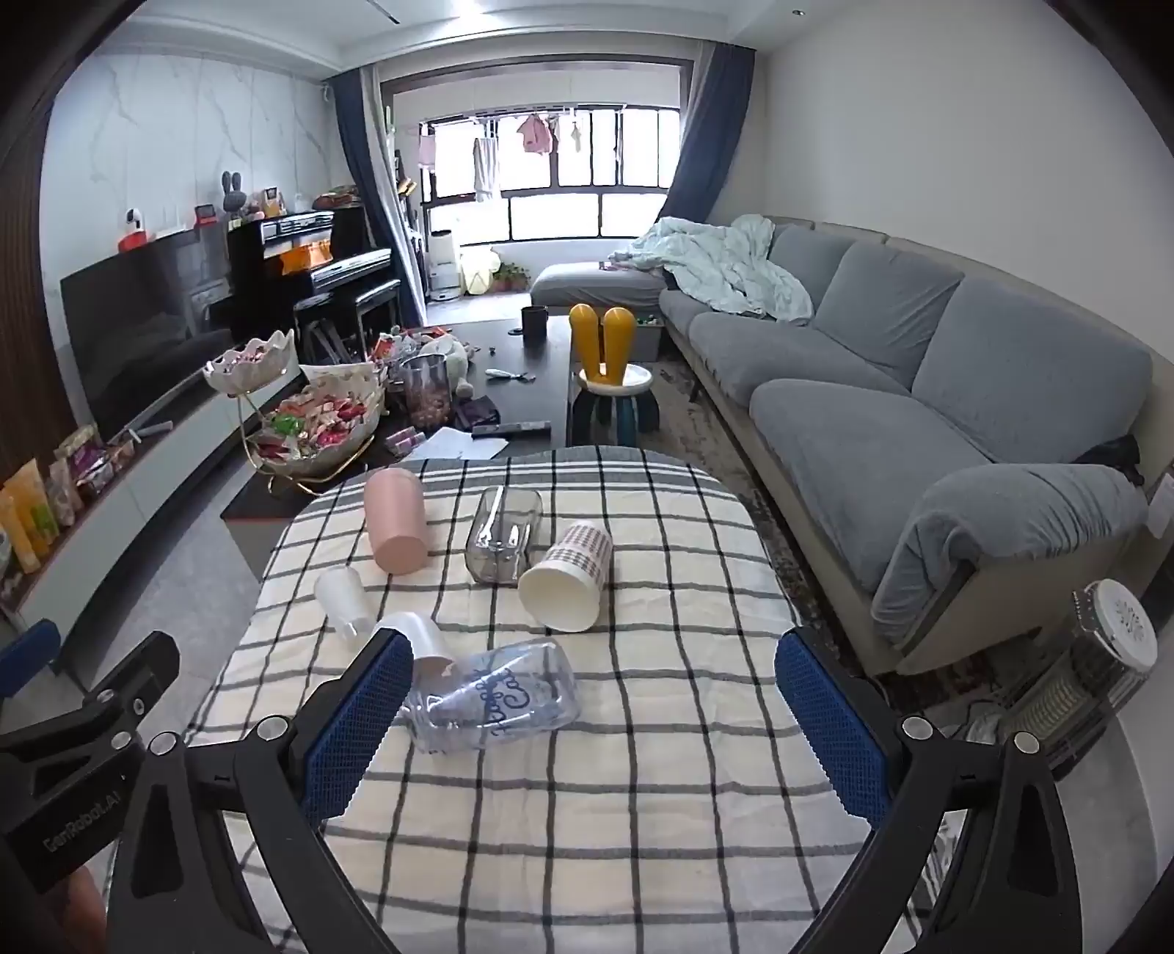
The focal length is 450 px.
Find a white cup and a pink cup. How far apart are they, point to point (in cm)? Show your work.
White cup: pixel (560, 588), depth: about 37.5 cm
Pink cup: pixel (393, 494), depth: about 45.5 cm
Gap across the image: about 20.4 cm
Depth gap = 45.5 - 37.5 = 8.0 cm
Straight-line distance = sqrt(gap across the image^2 + depth gap^2) = sqrt(20.4^2 + 8.0^2) = 21.9 cm
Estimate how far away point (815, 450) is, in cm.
85.7
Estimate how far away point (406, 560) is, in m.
0.438
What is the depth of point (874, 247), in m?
1.377
